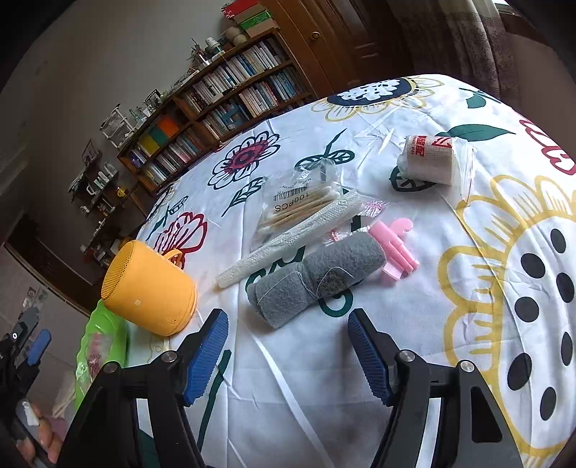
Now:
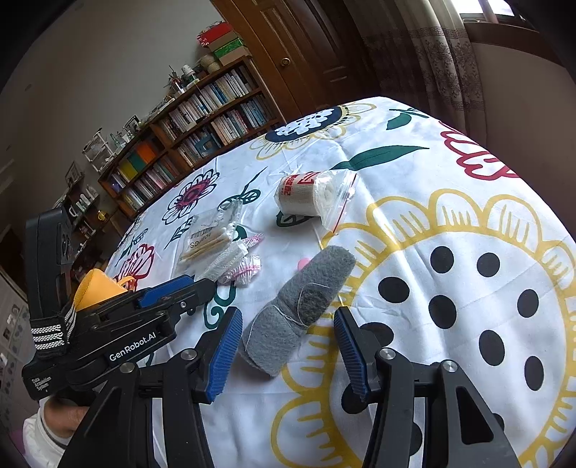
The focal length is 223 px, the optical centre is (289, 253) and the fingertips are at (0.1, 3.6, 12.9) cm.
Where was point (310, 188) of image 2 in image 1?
[448, 152]
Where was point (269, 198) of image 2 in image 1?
[372, 159]
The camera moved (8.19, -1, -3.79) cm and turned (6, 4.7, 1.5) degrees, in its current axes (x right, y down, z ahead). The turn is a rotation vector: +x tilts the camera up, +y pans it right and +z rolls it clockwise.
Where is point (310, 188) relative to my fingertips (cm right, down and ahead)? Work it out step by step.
Same point in image 1: (448, 152)
Lens distortion: too large to triangulate
Depth by eye ≈ 16.4 cm
Right of the camera ≈ 1.6 cm
Down from the camera ≈ -5.0 cm
Offset = (right, down, depth) − fingertips = (1.6, -5.0, 16.4) − (0.1, 3.6, 12.9) = (1.5, -8.6, 3.5) cm
Between the fingers? no
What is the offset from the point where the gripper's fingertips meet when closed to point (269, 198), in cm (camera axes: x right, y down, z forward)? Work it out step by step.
Same point in image 1: (372, 159)
Lens distortion: too large to triangulate
Depth by eye ≈ 24.2 cm
Right of the camera ≈ -2.2 cm
Down from the camera ≈ -6.2 cm
Offset = (right, down, depth) − fingertips = (-2.2, -6.2, 24.2) − (0.1, 3.6, 12.9) = (-2.3, -9.8, 11.3) cm
Between the fingers? no
